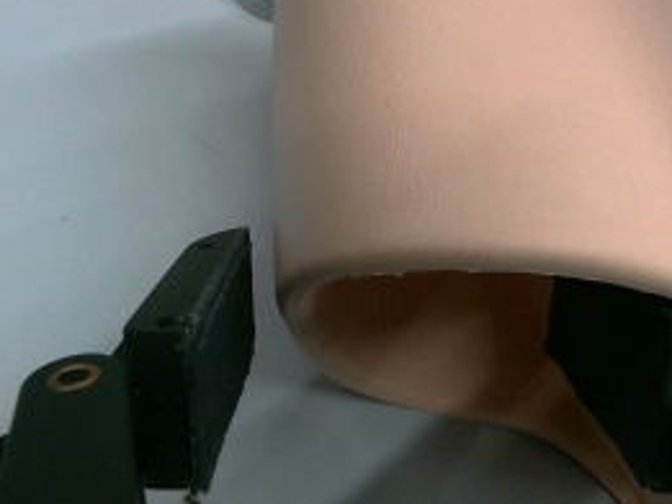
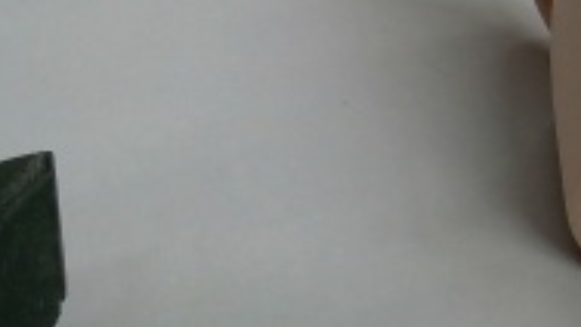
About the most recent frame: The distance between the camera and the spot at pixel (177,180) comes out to 0.185 meters.
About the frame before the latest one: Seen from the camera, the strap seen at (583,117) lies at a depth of 0.065 meters.
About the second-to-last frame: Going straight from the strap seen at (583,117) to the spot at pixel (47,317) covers 0.117 meters.
